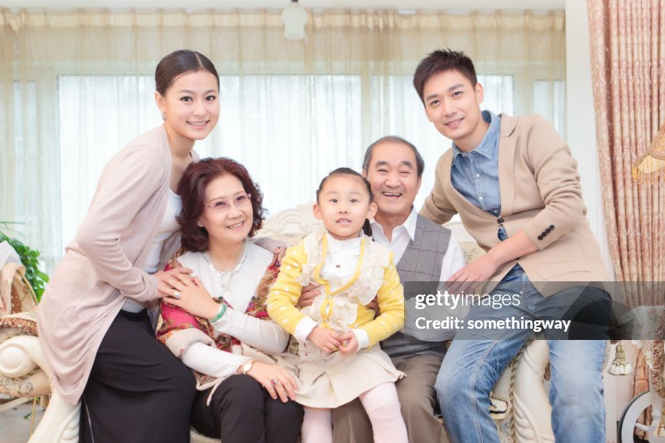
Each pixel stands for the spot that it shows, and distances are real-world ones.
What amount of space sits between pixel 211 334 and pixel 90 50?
3639mm

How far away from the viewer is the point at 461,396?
186 cm

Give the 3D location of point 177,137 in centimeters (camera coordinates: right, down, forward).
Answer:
(-50, -27, 213)

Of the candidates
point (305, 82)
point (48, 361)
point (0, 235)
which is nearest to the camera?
point (48, 361)

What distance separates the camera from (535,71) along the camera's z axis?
16.3 feet

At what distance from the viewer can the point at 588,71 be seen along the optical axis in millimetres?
3515

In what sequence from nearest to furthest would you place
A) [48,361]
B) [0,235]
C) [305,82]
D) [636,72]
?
[48,361], [636,72], [0,235], [305,82]

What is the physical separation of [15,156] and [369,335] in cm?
401

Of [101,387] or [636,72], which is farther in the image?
[636,72]

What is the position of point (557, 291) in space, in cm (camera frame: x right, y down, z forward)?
(71, 22, 207)

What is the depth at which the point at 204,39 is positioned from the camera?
4.93 m

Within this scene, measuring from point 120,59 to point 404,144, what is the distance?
3.39m

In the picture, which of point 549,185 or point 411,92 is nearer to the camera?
point 549,185

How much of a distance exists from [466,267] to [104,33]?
383 centimetres

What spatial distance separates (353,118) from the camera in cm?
499

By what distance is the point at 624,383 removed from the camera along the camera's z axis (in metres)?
3.36

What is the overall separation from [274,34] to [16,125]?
2.06 m

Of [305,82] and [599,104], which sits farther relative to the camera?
[305,82]

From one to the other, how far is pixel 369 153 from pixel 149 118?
317 cm

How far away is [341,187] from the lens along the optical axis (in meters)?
1.92

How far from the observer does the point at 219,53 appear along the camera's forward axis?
494cm

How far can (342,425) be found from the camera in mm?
1846

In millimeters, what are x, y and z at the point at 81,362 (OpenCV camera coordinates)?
(-708, 397, 1840)
